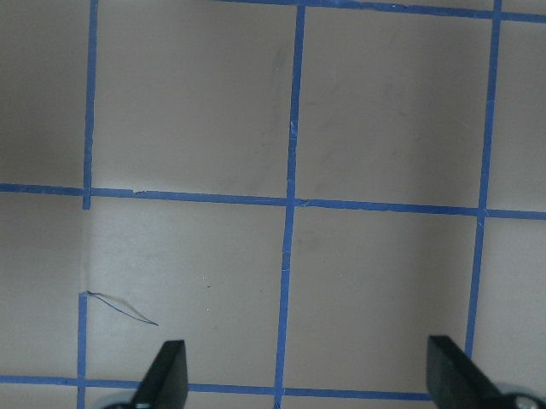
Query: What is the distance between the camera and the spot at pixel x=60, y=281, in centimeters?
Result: 48.5 centimeters
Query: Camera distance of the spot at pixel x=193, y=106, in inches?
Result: 18.7 inches
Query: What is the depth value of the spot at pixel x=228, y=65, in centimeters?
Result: 47.3 centimeters
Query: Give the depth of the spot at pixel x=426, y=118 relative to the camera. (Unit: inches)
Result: 19.0 inches
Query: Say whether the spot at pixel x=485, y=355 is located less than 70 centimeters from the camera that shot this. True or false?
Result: True
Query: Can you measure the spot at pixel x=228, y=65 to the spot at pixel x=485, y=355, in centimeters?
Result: 48.5 centimeters
